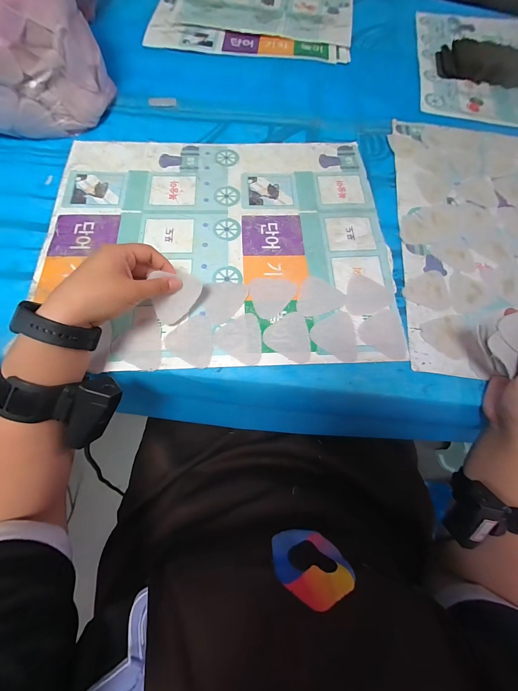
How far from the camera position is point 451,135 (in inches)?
18.26

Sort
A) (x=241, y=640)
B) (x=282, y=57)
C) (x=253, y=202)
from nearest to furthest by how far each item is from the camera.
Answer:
(x=241, y=640), (x=253, y=202), (x=282, y=57)

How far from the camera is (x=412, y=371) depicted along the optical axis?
0.319 metres

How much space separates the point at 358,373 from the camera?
1.037 feet

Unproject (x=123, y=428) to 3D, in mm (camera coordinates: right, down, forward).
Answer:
(-463, 285, 900)

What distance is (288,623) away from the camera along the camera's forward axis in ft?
0.647

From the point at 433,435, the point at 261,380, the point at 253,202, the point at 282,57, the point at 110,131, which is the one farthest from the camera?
the point at 282,57

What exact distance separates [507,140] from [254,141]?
43.8 centimetres

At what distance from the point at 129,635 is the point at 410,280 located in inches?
17.89

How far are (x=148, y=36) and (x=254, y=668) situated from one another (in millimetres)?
922

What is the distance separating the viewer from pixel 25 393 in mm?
224

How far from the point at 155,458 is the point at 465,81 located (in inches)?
36.12

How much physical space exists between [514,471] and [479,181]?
0.434 metres

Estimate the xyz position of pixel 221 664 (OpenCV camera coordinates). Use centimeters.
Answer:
(-2.4, 20.8, 17.2)

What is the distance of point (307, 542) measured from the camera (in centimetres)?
26.1

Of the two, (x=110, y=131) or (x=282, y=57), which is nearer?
(x=110, y=131)

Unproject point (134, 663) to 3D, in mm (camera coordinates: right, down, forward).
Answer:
(-81, 206, 171)

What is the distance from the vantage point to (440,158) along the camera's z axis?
442 mm

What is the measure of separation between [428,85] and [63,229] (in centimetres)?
70.7

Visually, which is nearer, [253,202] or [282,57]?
[253,202]

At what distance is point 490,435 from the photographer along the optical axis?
0.300m

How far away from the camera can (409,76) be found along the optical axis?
0.515m

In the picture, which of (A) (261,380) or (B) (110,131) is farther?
(B) (110,131)
